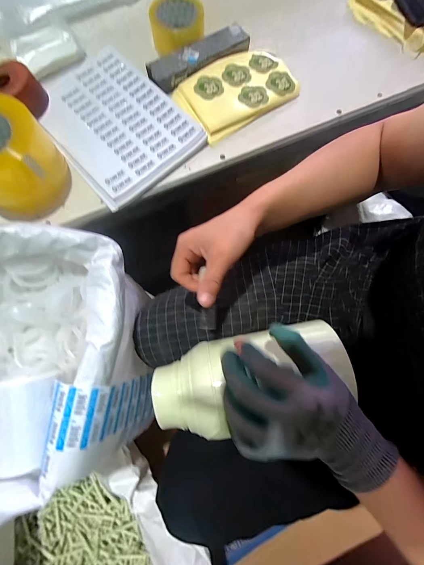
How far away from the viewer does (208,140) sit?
45.6cm

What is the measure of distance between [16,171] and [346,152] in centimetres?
46.2

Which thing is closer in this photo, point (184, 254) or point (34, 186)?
point (184, 254)

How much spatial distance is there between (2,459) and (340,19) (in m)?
0.986

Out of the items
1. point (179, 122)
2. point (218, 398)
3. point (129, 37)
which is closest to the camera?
point (218, 398)

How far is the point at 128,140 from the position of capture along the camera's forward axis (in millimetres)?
445

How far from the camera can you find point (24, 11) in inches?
19.61

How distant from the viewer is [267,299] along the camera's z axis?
0.402 meters

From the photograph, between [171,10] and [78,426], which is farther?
[171,10]

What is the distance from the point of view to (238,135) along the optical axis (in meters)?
0.461

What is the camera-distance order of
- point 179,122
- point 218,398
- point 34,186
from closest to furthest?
1. point 218,398
2. point 34,186
3. point 179,122

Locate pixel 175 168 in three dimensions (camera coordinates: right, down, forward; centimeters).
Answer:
(-6.4, -20.0, 44.5)

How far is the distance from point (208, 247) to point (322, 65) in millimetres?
491

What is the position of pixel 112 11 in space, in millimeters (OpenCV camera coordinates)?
(-207, -564, 529)

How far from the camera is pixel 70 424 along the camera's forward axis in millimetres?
306

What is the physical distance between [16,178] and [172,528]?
538mm

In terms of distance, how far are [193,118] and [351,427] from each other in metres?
0.509

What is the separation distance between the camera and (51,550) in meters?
0.655

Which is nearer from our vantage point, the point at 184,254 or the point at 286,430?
the point at 286,430

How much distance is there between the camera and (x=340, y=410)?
0.768 ft

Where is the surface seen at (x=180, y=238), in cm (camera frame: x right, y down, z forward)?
(-3.9, -5.4, 31.3)

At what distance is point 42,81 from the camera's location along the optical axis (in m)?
0.473

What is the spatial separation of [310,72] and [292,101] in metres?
0.083
